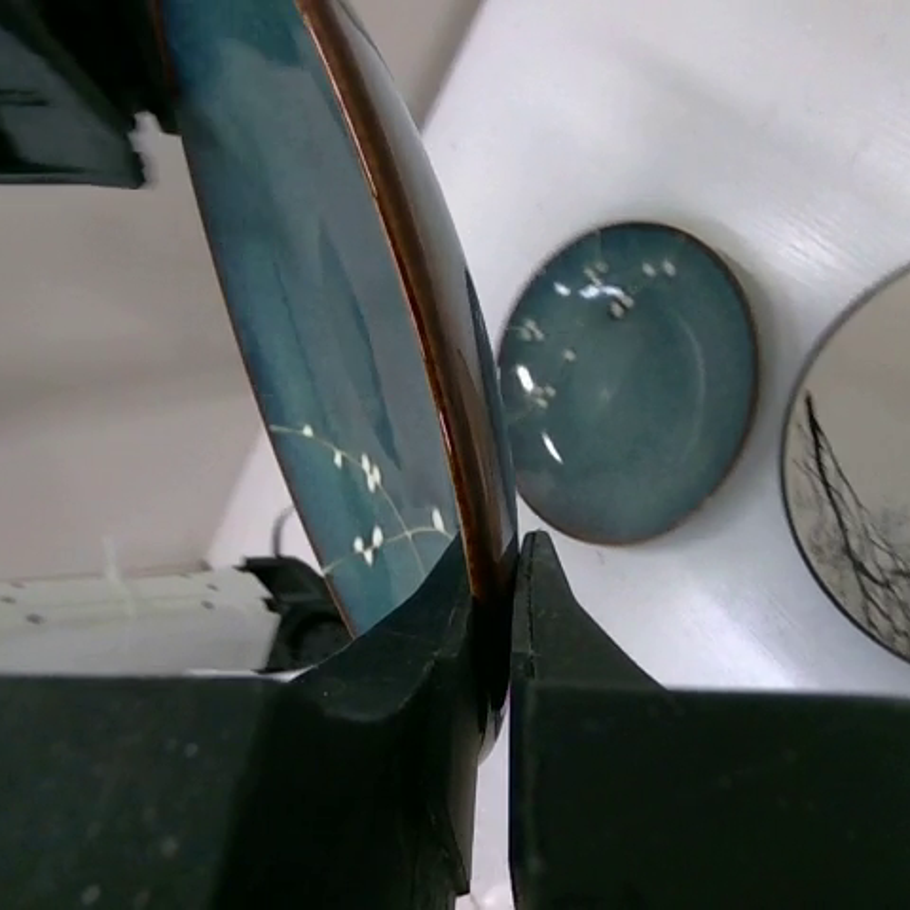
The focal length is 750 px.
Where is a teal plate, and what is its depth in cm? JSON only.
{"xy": [626, 355], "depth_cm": 50.2}
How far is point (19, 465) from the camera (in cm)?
67.6
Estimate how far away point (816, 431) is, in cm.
41.0
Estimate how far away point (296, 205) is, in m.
0.183
